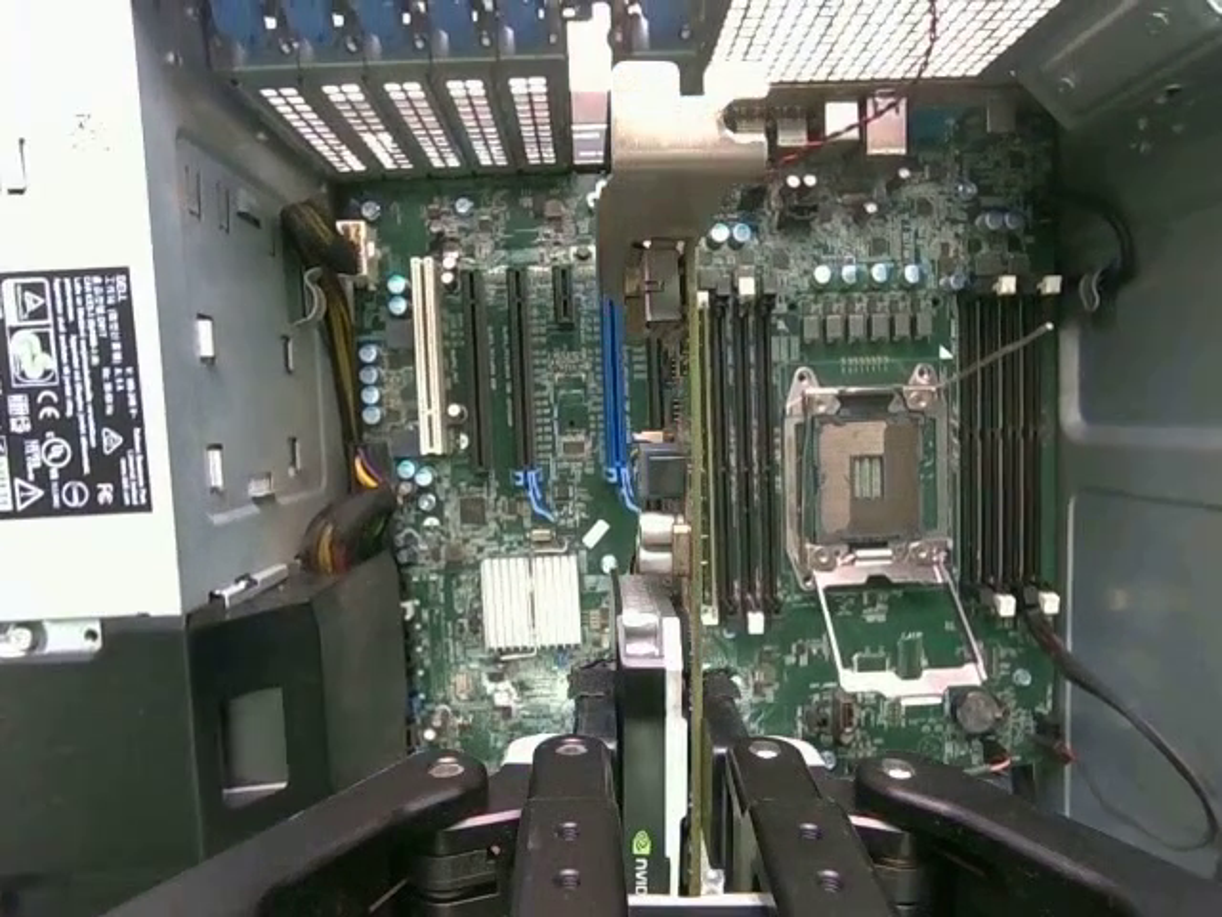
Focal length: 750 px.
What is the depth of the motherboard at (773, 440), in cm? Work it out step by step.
True size ~ 31.4 cm
Endpoints: (367, 444), (1053, 438)
Size in pixels = sqrt((1053 - 367)**2 + (444 - 438)**2) = 686 px
Distance from the camera = focal length * true size / size in pixels = 750 * 31.4 / 686 = 34.3 cm
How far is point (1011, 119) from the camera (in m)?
0.318
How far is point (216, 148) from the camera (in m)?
0.232
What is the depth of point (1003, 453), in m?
0.350
